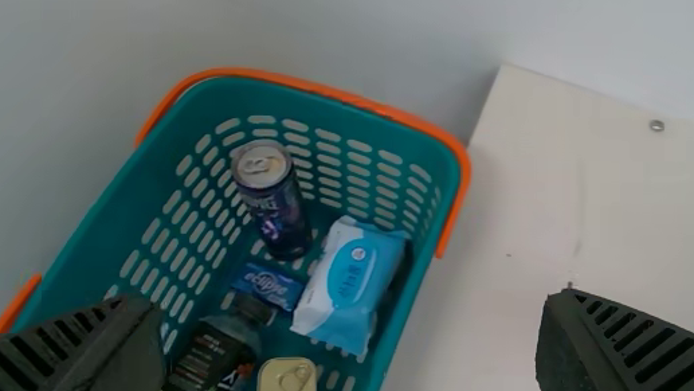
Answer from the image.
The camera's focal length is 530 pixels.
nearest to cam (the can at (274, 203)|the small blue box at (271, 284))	can
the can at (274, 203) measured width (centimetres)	5.1
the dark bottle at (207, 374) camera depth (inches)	19.1
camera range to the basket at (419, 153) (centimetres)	48.2
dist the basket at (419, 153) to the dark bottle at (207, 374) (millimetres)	283
